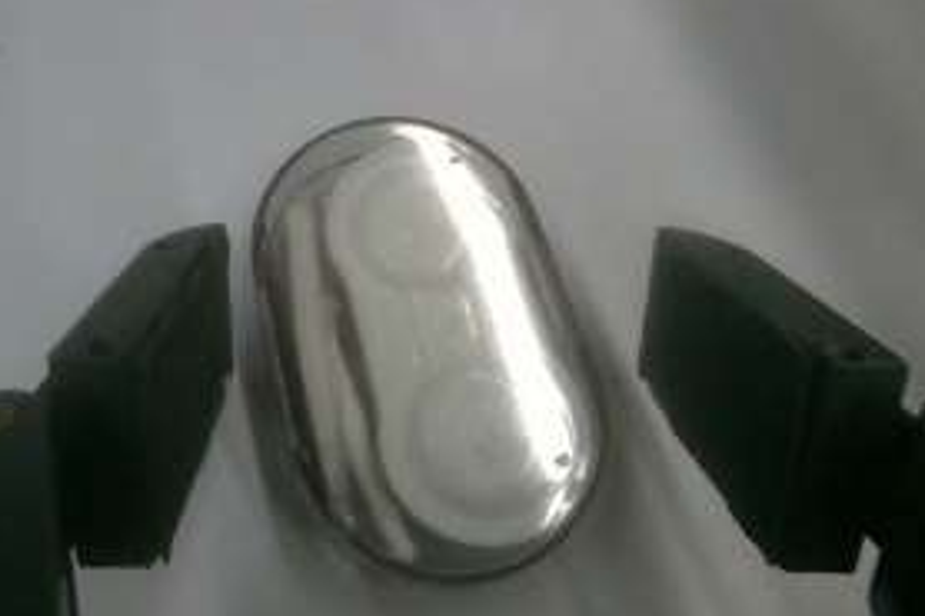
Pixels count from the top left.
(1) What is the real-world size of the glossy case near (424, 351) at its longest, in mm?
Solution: 63 mm.
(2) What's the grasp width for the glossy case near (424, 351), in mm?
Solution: 39 mm.
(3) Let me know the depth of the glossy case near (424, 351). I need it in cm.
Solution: 9.4 cm.
